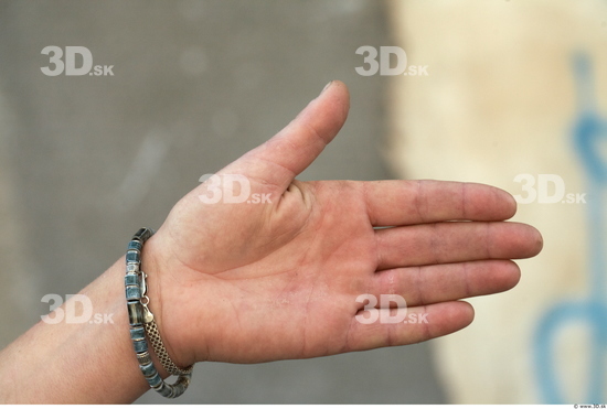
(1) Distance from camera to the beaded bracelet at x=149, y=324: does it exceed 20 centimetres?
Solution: yes
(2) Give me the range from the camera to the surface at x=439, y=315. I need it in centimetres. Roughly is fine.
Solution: about 36 centimetres
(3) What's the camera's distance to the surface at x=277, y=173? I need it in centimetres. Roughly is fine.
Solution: about 35 centimetres
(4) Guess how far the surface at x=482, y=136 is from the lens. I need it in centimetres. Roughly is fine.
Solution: about 47 centimetres
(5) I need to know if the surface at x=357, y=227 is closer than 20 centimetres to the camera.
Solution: no
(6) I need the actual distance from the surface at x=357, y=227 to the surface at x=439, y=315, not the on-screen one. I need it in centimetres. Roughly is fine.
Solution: about 6 centimetres
